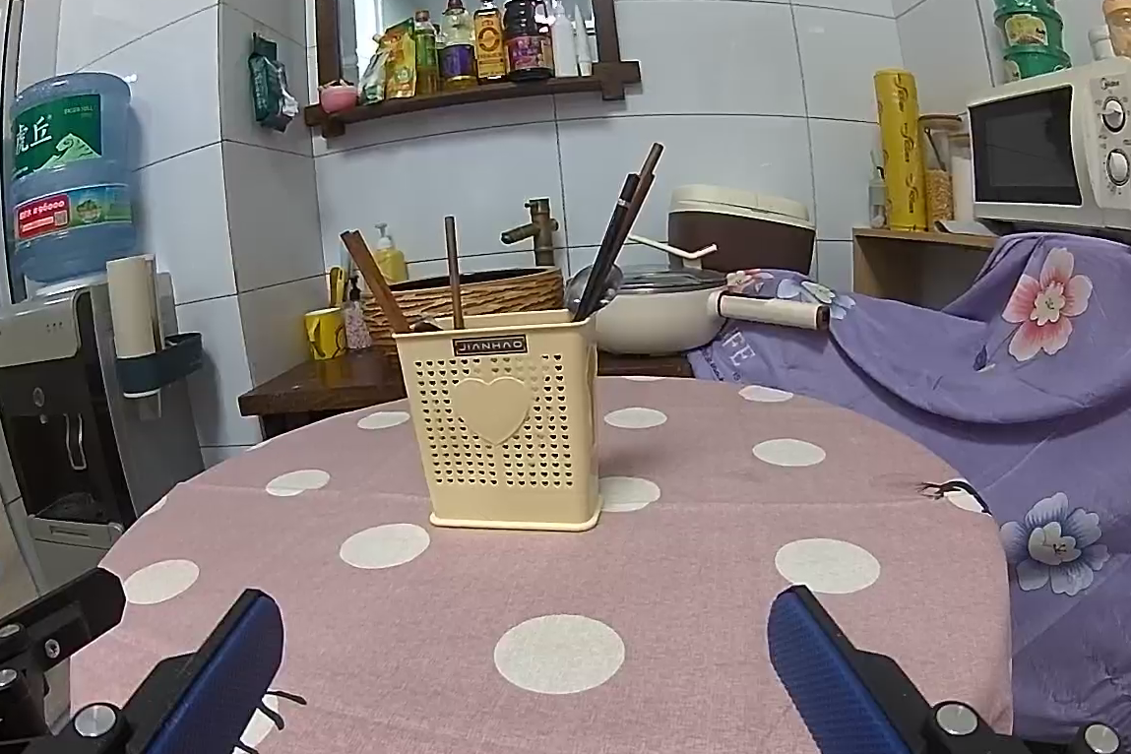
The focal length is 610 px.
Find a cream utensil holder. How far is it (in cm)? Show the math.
Location: (510, 426)
Endpoints: (414, 429), (597, 418)
Size in pixels = sqrt((597 - 414)^2 + (429 - 418)^2) = 183 px
Physical size ≈ 13.6 cm
Distance from the camera = focal length * physical size / size in pixels = 610 * 13.6 / 183 = 45.3 cm
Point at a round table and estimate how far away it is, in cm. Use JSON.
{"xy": [722, 726], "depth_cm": 23.9}
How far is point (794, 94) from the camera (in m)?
1.171
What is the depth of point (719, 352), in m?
0.935
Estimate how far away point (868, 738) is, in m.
0.067
